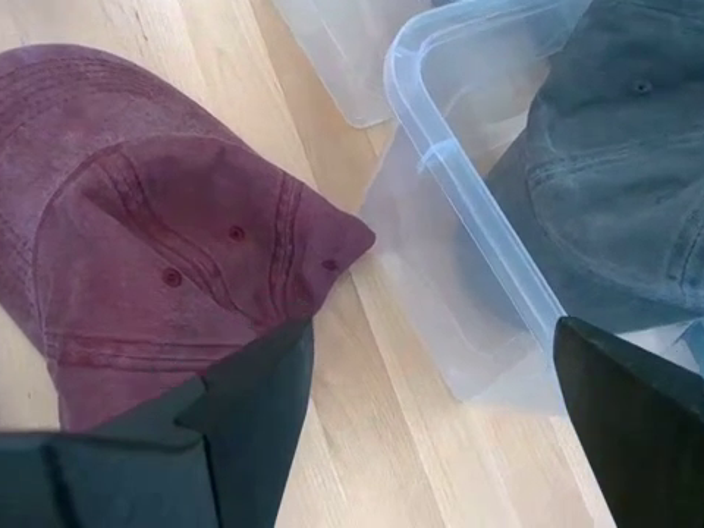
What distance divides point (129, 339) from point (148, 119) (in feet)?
0.419

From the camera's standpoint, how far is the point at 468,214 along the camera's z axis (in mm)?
165

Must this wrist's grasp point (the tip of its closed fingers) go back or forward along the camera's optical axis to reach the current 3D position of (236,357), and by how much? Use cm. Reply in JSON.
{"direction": "back", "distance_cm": 2.4}

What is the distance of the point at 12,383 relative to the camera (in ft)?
0.797

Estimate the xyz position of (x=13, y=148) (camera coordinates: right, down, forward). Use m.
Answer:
(-0.160, -0.055, 0.240)

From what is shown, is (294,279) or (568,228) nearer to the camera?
(568,228)

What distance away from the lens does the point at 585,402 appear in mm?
88

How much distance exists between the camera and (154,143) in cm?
24.2

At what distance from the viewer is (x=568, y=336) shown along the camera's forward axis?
0.313ft

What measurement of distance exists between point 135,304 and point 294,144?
163mm

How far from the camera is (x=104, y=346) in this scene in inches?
7.69

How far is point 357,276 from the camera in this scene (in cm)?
30.4

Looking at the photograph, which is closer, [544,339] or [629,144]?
[544,339]

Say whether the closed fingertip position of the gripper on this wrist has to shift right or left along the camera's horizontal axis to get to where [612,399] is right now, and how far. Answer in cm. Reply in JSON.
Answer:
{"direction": "right", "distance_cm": 2.5}

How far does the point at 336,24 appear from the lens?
0.364 m

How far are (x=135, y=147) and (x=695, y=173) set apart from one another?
0.248 m

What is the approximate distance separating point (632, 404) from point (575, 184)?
0.157 m

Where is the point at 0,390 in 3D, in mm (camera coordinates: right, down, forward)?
(-166, 60, 241)

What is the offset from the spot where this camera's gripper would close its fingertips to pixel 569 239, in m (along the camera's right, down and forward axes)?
(0.080, -0.030, 0.105)

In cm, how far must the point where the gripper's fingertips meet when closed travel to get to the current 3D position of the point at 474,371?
20.9

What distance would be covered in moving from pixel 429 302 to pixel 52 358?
0.202 metres

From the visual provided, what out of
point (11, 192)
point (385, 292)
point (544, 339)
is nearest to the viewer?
point (544, 339)

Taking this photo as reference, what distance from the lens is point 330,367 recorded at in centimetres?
28.2

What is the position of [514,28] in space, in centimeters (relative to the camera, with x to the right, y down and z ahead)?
(7.4, -10.7, 21.0)

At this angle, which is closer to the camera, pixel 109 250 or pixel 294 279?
pixel 109 250

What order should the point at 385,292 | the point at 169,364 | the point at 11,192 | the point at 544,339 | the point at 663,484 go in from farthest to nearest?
the point at 385,292
the point at 11,192
the point at 169,364
the point at 544,339
the point at 663,484

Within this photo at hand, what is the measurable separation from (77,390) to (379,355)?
0.158 meters
